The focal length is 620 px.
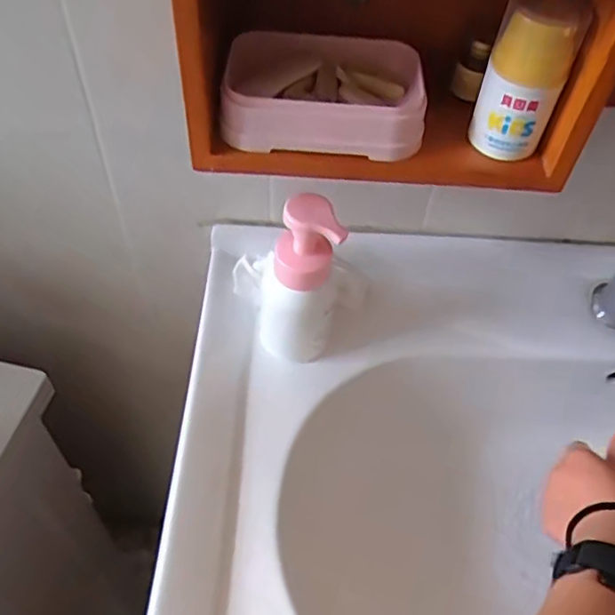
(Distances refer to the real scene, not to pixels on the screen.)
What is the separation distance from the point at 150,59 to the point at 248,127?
116 mm

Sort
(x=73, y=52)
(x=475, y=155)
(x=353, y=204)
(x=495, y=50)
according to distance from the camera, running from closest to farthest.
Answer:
(x=495, y=50), (x=475, y=155), (x=73, y=52), (x=353, y=204)

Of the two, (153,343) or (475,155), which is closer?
(475,155)

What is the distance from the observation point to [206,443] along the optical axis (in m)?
0.498

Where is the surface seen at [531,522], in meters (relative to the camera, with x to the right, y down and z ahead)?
(0.215, 0.206, 0.592)

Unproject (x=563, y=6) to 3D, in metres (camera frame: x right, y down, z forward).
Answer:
(0.135, -0.158, 0.324)

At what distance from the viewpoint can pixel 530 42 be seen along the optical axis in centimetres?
34.9

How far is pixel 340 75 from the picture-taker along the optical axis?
420 millimetres

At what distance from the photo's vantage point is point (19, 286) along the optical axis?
68.3 centimetres

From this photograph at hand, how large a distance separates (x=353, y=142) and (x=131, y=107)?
20.7 cm

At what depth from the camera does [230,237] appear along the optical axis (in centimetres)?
59.6

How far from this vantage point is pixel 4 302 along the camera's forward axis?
704mm

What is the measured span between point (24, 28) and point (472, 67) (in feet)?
1.086

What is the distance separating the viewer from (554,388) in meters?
0.592

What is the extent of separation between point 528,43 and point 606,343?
332 millimetres

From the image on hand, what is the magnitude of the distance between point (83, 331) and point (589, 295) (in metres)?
0.566

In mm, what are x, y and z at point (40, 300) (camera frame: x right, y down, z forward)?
(-304, -8, 701)

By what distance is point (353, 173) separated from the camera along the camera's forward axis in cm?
40.4

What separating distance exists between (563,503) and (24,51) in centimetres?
53.5

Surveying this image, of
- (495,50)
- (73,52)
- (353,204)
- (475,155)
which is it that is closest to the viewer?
(495,50)

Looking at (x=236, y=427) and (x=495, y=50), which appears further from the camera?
(x=236, y=427)

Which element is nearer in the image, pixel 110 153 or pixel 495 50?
pixel 495 50

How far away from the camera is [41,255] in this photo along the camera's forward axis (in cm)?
64.8
